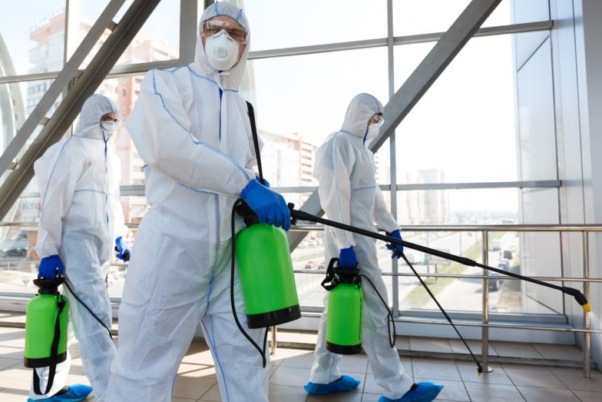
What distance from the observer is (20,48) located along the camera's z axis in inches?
158

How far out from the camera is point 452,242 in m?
3.07

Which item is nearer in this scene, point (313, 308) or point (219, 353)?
point (219, 353)

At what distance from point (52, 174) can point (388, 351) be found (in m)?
1.71

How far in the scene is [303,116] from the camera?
3285 millimetres

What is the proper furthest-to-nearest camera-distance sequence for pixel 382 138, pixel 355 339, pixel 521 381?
pixel 382 138 > pixel 521 381 > pixel 355 339

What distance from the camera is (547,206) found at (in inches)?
112

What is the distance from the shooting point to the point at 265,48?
10.9 ft

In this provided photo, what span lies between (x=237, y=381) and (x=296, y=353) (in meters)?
1.71

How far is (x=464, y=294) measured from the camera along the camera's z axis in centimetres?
305

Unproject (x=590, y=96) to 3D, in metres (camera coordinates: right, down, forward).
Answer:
(1.69, -0.61, 2.36)

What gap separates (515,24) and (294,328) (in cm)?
276

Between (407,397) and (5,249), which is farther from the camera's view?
(5,249)

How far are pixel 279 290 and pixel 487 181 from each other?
8.00 ft

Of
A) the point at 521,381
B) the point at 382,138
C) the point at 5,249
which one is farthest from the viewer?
the point at 5,249

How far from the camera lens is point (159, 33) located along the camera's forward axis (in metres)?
3.52

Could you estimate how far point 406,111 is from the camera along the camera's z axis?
8.77ft

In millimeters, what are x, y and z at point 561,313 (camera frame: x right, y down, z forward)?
(1776, 763, 2782)

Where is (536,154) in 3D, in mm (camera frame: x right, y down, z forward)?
(1669, -333, 2880)

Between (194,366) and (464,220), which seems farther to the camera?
(464,220)

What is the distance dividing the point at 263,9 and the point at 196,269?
9.71 ft

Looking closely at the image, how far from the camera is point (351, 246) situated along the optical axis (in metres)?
1.85

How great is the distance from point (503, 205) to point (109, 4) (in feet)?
10.5
